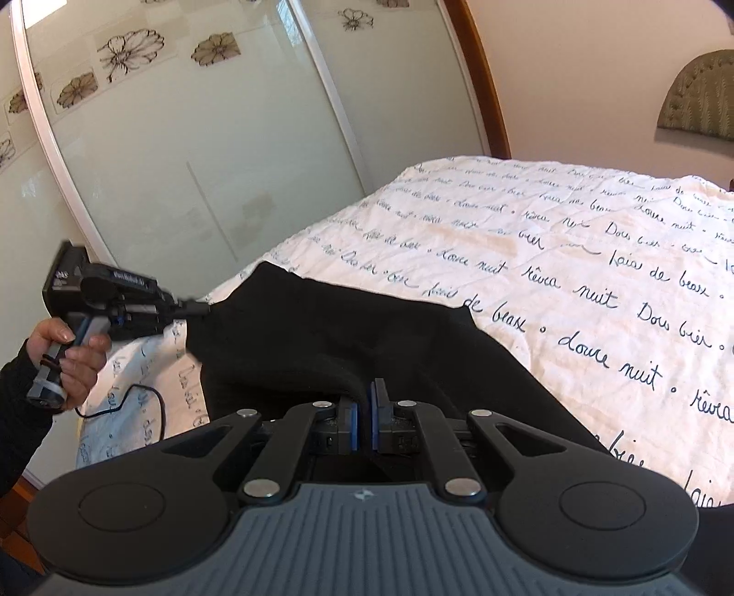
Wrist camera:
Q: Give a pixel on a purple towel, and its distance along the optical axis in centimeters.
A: I don't see any purple towel in this image.
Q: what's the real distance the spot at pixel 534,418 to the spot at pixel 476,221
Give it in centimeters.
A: About 32.4 centimeters, straight-line.
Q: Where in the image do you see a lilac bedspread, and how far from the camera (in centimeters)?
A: The camera can't see the lilac bedspread from here.
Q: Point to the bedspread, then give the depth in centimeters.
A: 574,256, 31.5 centimeters
